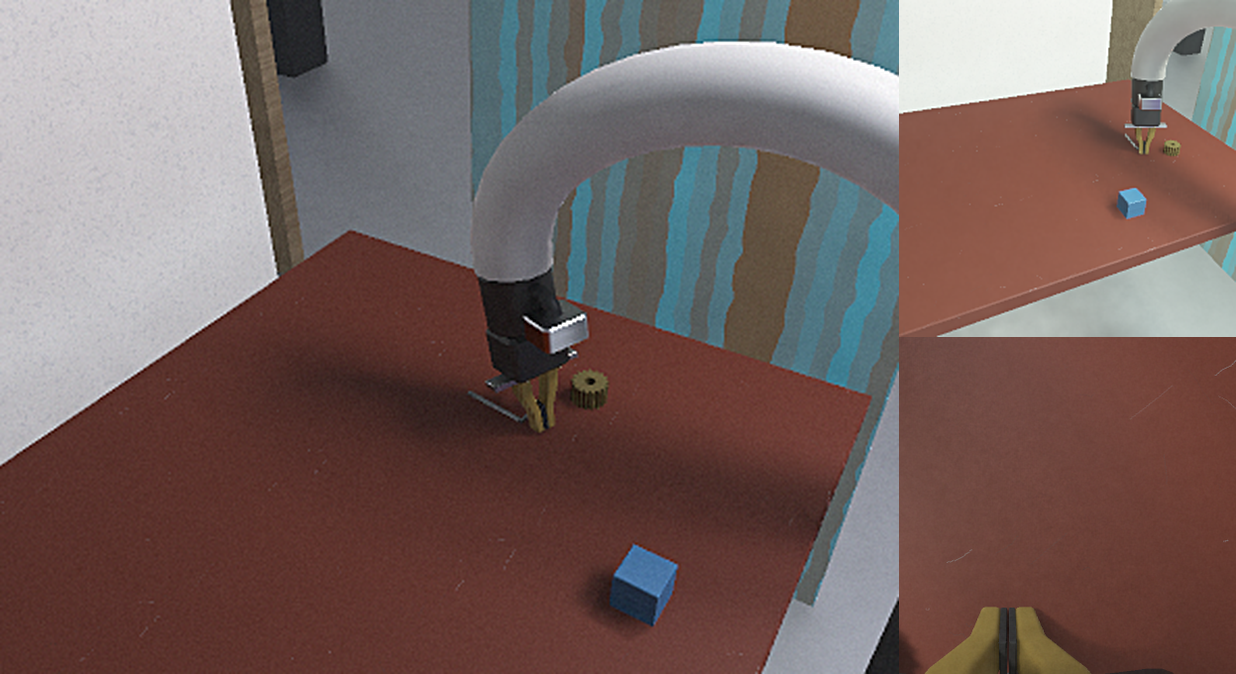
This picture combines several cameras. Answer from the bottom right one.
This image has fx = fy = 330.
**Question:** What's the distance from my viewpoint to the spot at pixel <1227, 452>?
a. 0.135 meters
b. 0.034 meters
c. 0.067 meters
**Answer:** a.

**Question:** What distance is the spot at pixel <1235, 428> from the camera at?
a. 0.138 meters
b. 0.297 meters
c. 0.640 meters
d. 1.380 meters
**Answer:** a.

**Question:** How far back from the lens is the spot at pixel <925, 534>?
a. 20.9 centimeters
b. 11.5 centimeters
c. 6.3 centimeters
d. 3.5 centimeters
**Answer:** b.

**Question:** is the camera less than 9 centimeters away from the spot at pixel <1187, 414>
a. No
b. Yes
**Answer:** a.

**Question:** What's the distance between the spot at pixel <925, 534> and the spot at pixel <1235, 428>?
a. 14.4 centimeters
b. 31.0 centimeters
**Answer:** a.

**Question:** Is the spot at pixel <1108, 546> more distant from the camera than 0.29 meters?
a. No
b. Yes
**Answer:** a.

